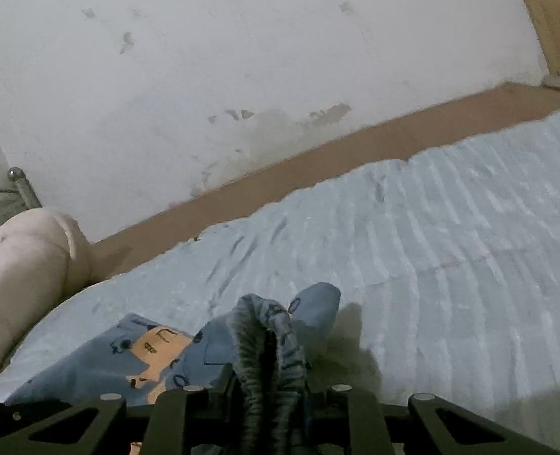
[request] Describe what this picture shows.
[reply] A dark blue garment with a peach-orange patch lies crumpled on a pale blue-grey bedspread, with a cream pillow at the left, a worn white wall behind and dark gripper parts at the bottom edge.
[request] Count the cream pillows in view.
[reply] There is one cream pillow.
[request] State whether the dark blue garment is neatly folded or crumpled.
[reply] Crumpled
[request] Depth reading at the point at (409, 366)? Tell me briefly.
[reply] Somewhere near 175 mm.
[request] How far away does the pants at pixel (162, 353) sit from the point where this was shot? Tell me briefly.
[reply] The depth is 223 mm.
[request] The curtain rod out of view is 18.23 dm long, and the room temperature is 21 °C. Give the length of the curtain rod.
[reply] 18.23 dm
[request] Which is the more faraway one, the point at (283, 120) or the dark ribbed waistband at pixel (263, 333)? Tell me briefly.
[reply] The point at (283, 120), I'd say.
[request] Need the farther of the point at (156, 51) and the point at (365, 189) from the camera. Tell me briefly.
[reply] The point at (156, 51) is further away.
